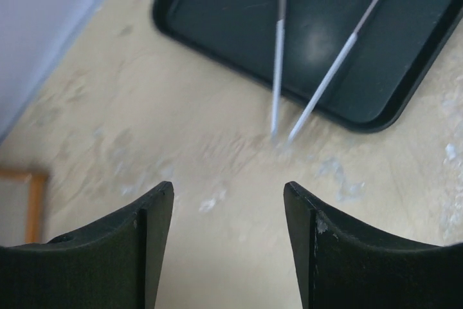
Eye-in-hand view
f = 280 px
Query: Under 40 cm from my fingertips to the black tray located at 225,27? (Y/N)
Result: Y
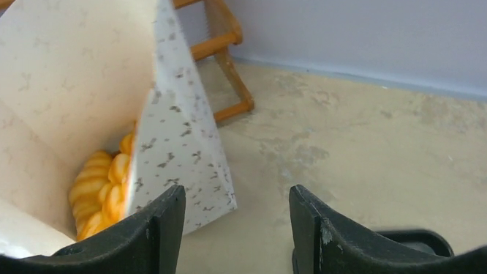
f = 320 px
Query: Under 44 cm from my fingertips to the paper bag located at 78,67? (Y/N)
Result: Y
